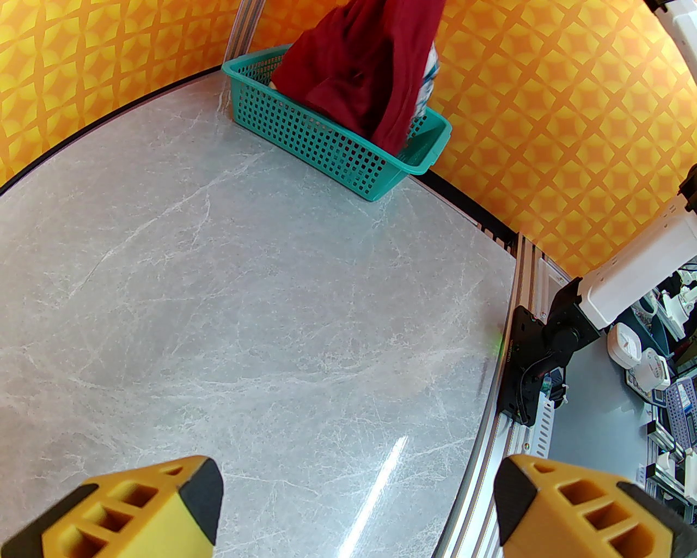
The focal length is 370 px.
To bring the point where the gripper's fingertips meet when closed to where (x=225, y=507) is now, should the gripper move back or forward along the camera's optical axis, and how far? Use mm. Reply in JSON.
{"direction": "forward", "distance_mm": 165}

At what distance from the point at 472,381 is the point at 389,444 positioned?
0.145 meters

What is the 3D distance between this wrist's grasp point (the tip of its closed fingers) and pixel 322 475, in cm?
24.7

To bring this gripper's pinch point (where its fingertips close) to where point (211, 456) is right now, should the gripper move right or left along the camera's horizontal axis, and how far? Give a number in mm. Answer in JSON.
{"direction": "left", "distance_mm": 114}

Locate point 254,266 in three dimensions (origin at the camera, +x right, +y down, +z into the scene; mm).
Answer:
(-103, -25, 393)

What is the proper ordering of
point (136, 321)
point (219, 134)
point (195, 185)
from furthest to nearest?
point (219, 134) → point (195, 185) → point (136, 321)

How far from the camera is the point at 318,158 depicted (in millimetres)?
497

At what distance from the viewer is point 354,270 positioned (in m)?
0.442

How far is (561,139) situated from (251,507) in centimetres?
66.4

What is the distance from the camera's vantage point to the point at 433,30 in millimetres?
375

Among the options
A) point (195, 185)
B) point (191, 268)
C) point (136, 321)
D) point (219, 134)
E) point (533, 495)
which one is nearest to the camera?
point (533, 495)

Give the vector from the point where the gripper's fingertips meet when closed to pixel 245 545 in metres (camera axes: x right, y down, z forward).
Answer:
(-0.083, 0.173, 0.151)

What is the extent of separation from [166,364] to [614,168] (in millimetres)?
705

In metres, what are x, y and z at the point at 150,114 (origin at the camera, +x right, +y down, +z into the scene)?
(-0.312, -0.278, 0.458)

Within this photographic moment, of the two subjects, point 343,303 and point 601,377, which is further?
point 601,377

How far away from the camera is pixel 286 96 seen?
45.0 cm

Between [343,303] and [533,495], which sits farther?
[343,303]

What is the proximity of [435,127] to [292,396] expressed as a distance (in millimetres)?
492

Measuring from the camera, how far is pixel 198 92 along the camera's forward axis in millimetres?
525

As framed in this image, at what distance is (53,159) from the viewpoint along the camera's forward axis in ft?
1.135

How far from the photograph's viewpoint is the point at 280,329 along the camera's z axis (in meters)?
0.367

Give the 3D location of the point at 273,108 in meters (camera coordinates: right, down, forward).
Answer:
(-0.105, -0.258, 0.463)

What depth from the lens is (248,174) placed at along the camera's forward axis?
463 millimetres

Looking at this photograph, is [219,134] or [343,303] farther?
[219,134]

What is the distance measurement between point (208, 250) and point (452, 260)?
33.8 cm

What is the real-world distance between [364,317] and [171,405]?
228mm

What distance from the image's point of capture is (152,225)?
1.219ft
